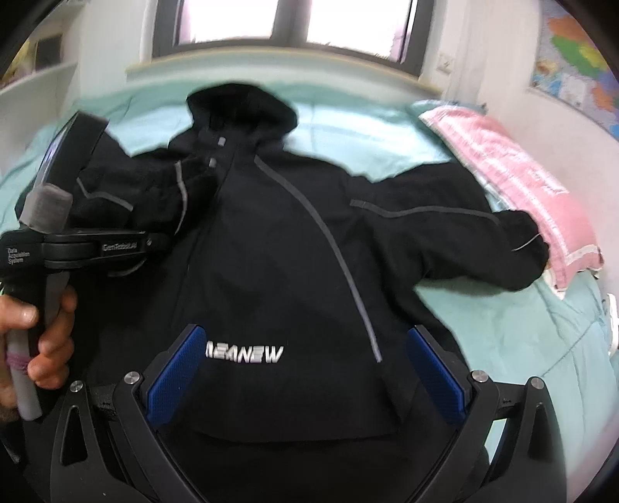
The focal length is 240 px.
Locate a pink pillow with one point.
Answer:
(514, 181)

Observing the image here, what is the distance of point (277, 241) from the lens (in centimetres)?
23.5

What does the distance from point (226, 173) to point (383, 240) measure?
0.803 feet

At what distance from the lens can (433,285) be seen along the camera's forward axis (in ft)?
0.746

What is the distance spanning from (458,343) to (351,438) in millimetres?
126

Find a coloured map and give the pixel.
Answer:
(576, 65)

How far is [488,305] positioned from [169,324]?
1.080 ft

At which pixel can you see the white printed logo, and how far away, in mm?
(243, 354), 157 mm

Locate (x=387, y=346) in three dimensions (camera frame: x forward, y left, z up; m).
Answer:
(0.175, -0.064, -0.073)

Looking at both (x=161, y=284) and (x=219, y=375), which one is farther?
(x=161, y=284)

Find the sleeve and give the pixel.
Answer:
[154,190]

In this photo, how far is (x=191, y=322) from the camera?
0.164 meters

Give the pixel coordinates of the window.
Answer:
[290,23]

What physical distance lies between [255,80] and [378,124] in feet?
1.566

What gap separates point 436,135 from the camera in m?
0.635

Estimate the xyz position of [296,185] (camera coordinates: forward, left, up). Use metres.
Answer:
(0.325, 0.016, 0.101)

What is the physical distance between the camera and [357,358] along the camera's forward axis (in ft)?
0.547

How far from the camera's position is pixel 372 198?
0.306m

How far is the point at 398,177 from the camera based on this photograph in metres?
0.343

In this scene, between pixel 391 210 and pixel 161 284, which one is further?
pixel 391 210

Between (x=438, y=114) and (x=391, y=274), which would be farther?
(x=438, y=114)

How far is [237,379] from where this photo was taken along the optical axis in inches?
5.59

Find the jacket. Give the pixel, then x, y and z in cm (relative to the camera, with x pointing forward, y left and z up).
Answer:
(290, 271), at (21.0, 1.5, -1.3)
